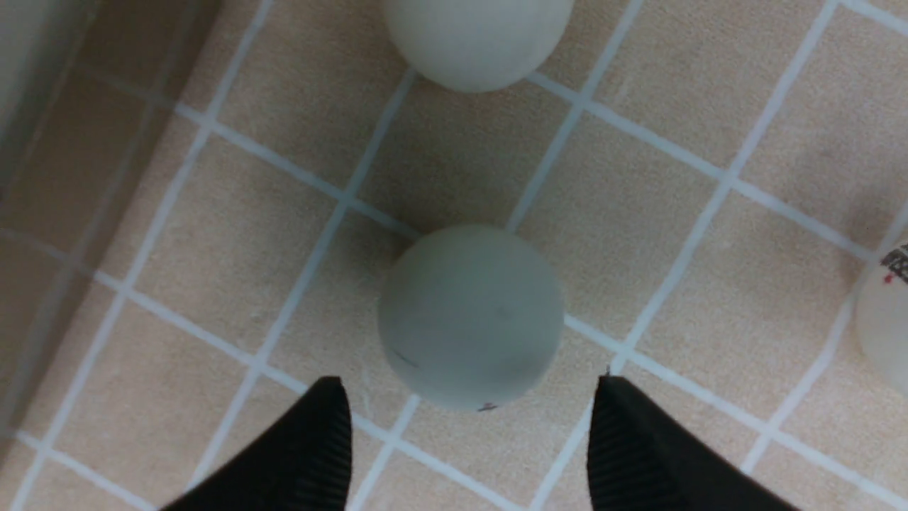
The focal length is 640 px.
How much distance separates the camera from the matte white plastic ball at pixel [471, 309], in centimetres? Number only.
12.4
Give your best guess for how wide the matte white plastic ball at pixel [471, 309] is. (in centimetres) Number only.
3.8
